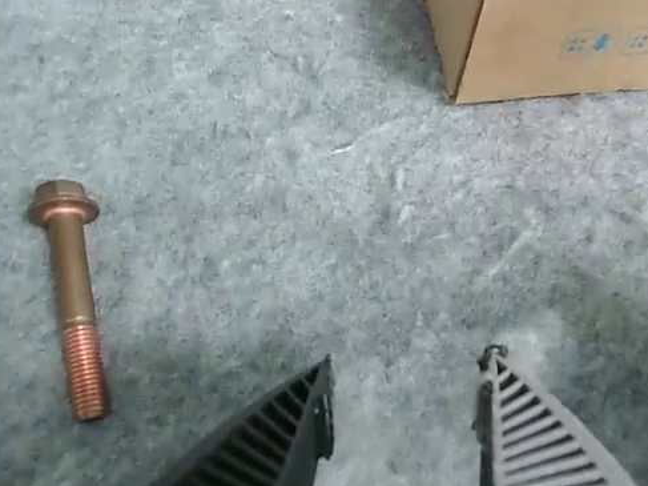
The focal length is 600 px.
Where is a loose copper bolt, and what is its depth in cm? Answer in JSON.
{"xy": [68, 302], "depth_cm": 17.8}
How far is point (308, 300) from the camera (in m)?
0.19
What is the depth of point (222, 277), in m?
0.19
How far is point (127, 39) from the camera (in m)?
0.23
